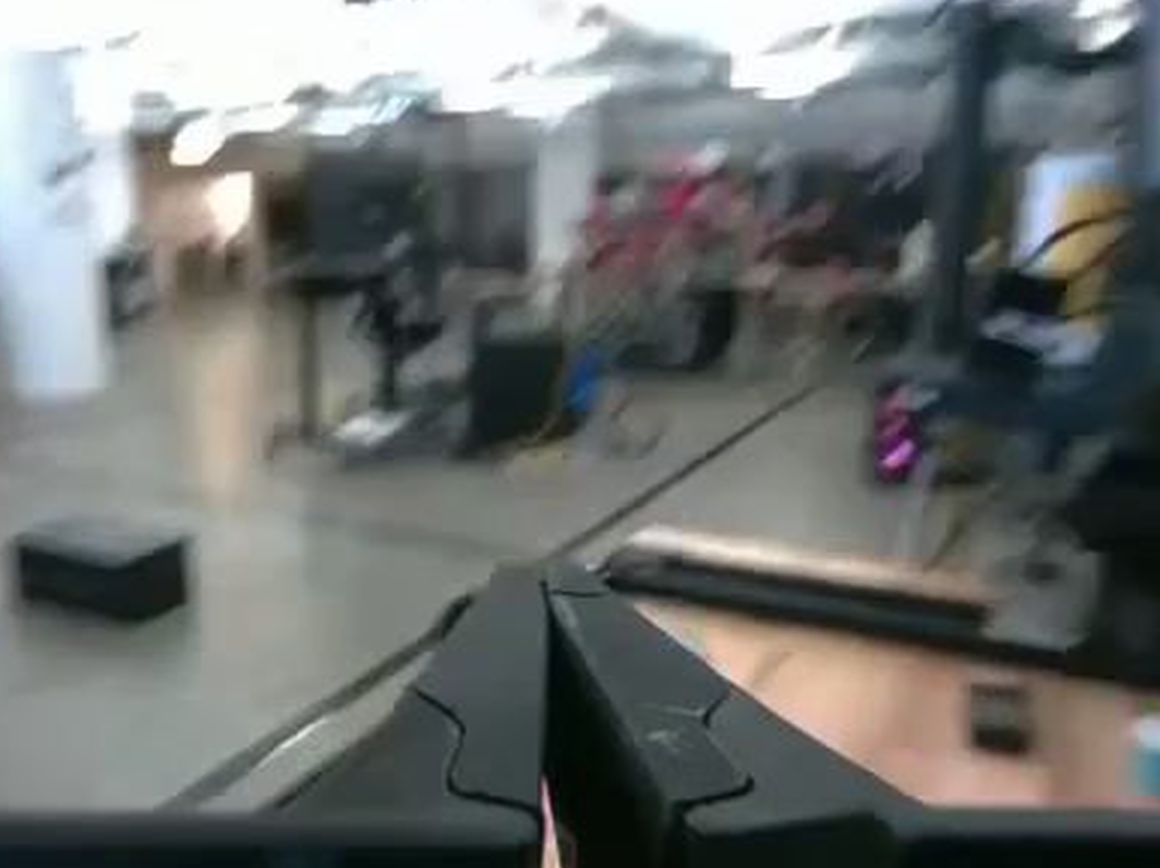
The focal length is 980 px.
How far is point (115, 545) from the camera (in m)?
2.974
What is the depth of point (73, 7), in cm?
521.8
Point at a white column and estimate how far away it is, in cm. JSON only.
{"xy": [572, 139], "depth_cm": 510.8}
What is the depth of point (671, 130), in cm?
496.6
